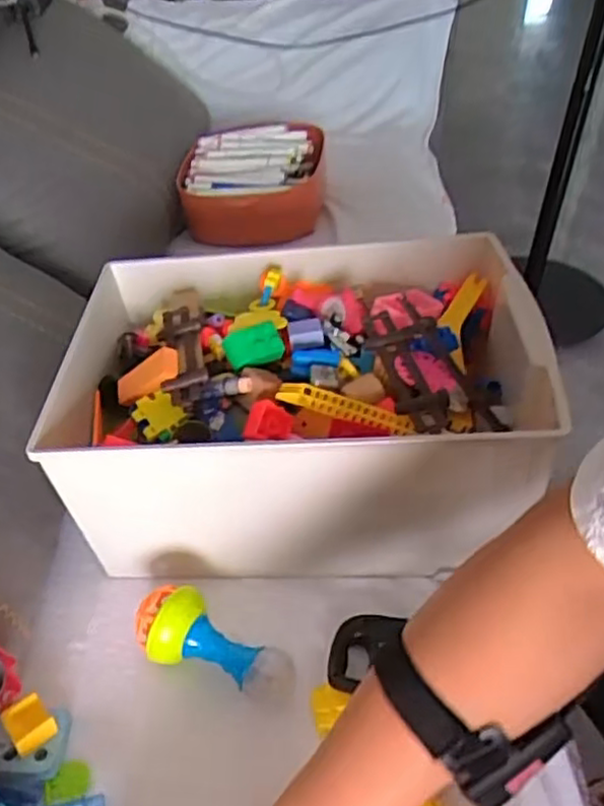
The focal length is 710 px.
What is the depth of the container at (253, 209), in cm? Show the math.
Opposite edges: (174, 183), (325, 183)
Actual size ≈ 24.4 cm
Apparent size = 325 - 174 = 151 px
Distance = focal length * actual size / apparent size = 710 * 24.4 / 151 = 114.7 cm
